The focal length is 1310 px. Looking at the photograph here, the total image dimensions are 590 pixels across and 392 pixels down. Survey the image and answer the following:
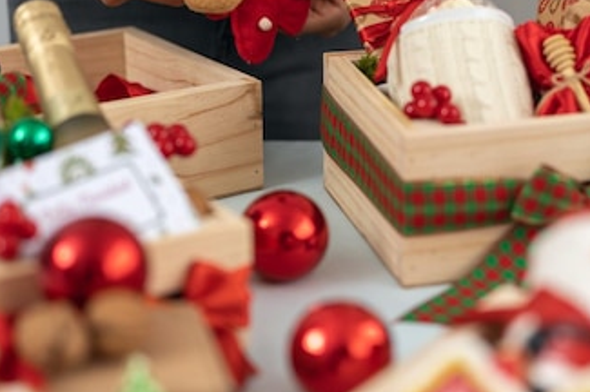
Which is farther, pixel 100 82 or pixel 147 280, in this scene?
pixel 100 82

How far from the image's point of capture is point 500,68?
119cm

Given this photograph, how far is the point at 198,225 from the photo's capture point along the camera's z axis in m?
0.95

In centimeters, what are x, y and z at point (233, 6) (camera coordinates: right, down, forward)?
(-7, -21, 145)

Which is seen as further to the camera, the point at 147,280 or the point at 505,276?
the point at 505,276

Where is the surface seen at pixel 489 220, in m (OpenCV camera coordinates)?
(0.17, 0.02, 1.14)

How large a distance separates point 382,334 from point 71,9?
915 millimetres

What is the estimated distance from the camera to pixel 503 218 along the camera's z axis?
1145 millimetres

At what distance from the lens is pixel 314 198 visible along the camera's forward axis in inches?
52.9

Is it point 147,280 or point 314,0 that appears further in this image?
point 314,0

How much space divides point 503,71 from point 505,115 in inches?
1.7

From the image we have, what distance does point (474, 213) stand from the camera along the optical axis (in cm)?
114

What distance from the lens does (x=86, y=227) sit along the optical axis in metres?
0.85

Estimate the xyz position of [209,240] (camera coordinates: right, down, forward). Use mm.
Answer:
(-61, 32, 946)

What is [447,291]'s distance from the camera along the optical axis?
1.12 meters

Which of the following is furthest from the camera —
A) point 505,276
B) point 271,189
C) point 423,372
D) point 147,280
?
point 271,189

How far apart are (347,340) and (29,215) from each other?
24 cm

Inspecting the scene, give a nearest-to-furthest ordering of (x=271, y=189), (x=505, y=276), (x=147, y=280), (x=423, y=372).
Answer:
(x=423, y=372), (x=147, y=280), (x=505, y=276), (x=271, y=189)

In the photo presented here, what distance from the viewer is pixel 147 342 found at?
0.84 meters

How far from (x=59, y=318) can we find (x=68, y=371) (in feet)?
0.12

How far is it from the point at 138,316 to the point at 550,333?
249 mm

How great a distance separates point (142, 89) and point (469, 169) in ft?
1.37

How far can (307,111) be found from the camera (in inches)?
64.7
